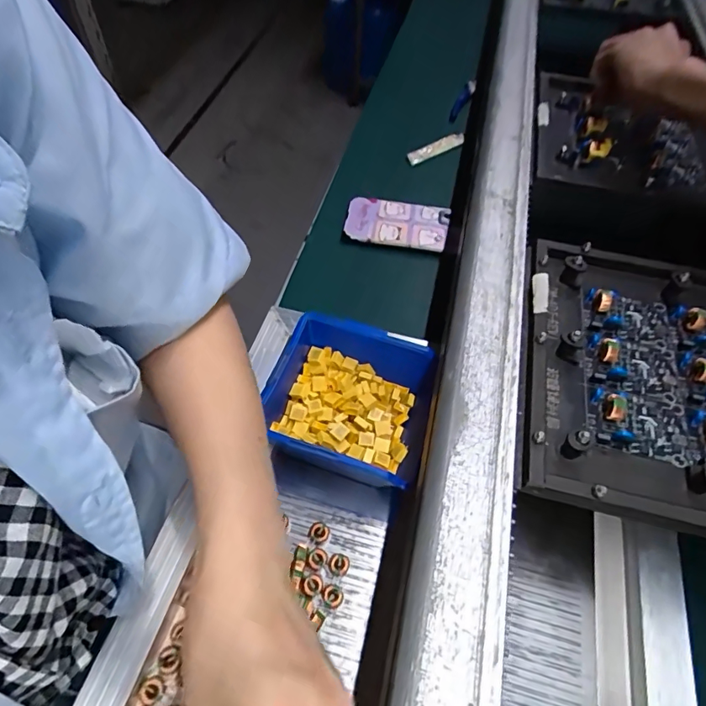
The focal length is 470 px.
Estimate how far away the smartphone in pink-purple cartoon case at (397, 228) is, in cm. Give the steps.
Opposite edges: (346, 217), (448, 231)
Real span: about 12.4 cm
Span in the image = sqrt((448 - 346)^2 + (231 - 217)^2) = 103 px
Distance = focal length * real span / span in the image = 470 * 12.4 / 103 = 56.6 cm
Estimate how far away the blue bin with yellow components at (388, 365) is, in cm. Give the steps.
Opposite edges: (264, 386), (423, 440)
Real span: about 14.1 cm
Span in the image = sqrt((423 - 264)^2 + (440 - 386)^2) = 168 px
Distance = focal length * real span / span in the image = 470 * 14.1 / 168 = 39.4 cm
